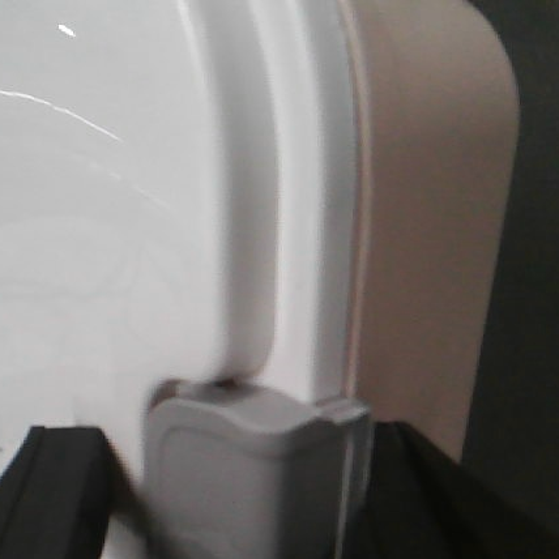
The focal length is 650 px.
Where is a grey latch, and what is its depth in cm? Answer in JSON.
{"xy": [256, 473], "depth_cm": 8.2}
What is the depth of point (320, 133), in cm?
7.8
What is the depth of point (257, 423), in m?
0.082
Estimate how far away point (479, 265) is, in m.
0.107
